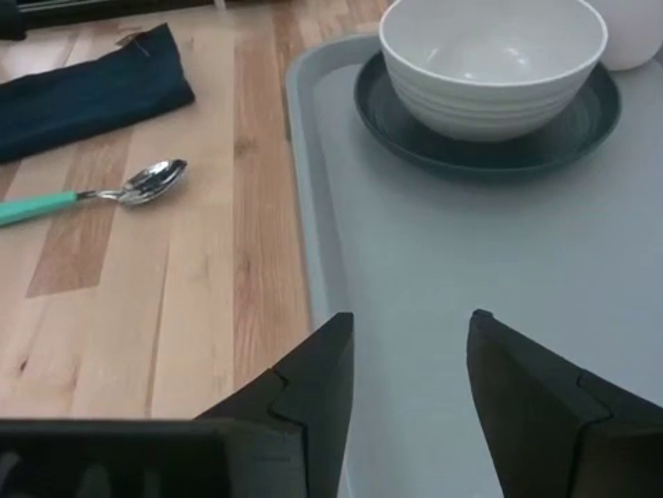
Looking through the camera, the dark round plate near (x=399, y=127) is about 35.0 centimeters away.
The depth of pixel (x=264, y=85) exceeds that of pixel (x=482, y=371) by 34.1 centimeters.
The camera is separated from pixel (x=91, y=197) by 34.9 centimeters.
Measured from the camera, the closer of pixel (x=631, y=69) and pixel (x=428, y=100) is pixel (x=428, y=100).
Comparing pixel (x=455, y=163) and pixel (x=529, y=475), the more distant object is pixel (x=455, y=163).
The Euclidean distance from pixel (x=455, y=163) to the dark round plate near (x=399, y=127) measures 6.0 centimeters.
